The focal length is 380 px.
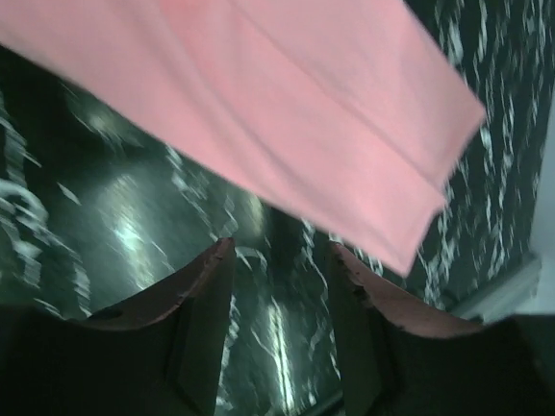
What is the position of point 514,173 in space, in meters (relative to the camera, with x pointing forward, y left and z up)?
(0.538, -0.347, 0.051)

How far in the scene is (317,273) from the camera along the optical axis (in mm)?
361

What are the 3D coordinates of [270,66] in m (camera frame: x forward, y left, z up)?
(0.270, 0.005, 0.103)

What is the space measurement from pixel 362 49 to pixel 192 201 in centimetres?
19.2

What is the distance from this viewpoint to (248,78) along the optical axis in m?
0.263

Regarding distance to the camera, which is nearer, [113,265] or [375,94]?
[113,265]

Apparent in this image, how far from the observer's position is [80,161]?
22.2 centimetres

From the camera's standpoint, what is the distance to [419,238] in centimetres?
44.0

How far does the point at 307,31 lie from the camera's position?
11.04 inches

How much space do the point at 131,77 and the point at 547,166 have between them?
66.7 centimetres

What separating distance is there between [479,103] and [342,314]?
42.6 centimetres

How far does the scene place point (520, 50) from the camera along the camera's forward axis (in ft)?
1.520

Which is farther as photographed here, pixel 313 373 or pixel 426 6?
pixel 313 373

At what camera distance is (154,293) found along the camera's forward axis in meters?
0.091

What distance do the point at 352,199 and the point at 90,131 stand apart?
23.1 centimetres

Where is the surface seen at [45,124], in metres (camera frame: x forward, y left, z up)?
(0.207, 0.128, 0.046)

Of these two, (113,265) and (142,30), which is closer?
(142,30)

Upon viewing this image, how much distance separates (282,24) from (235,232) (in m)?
0.158

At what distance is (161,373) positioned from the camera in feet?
0.217

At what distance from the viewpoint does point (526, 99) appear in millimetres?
504

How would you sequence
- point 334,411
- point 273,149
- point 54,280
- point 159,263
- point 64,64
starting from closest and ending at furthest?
point 64,64, point 54,280, point 159,263, point 273,149, point 334,411

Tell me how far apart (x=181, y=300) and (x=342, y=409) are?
1.424ft

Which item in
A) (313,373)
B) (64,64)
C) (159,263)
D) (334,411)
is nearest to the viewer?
(64,64)
